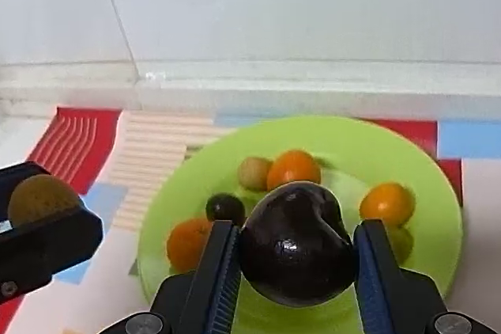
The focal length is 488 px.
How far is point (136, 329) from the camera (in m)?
0.074
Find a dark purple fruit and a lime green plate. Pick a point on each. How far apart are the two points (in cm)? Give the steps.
Dark purple fruit: at (299, 244), depth ≈ 10.4 cm
Lime green plate: at (432, 193), depth ≈ 32.1 cm
Offset in the image plane ≈ 9.7 cm
Depth offset = 32.1 - 10.4 = 21.7 cm
Distance = √(offset in the image plane² + depth offset²) = √(9.7² + 21.7²) = 23.8 cm
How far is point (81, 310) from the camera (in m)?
0.296
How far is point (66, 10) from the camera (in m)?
0.413
